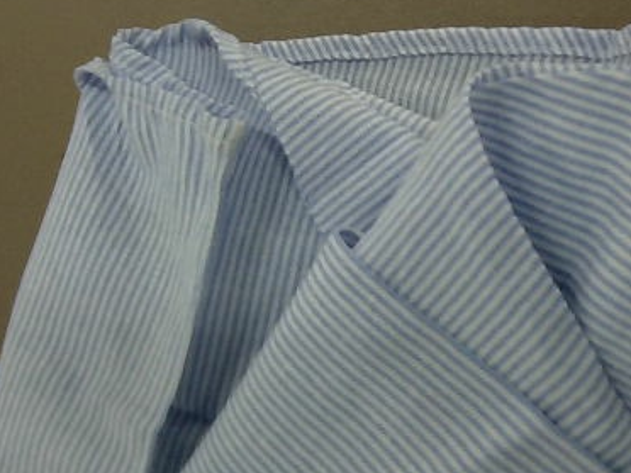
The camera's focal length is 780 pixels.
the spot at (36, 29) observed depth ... 10 in
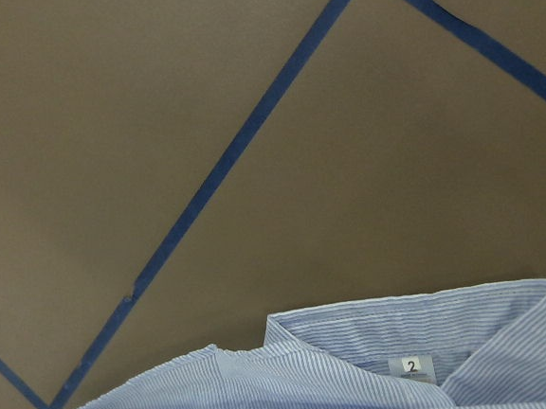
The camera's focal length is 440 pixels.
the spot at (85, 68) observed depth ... 12 in
